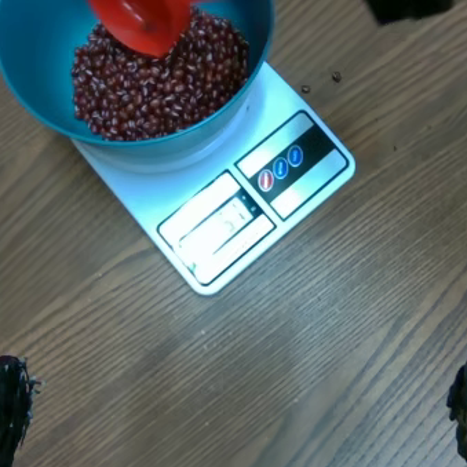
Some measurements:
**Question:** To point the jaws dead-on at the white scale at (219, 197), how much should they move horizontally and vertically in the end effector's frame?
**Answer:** Left 2.0cm / down 5.4cm

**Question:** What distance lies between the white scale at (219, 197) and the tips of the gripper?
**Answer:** 23.8cm

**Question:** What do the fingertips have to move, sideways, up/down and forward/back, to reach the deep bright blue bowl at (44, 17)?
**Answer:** Left 13.7cm / up 6.6cm / forward 26.0cm

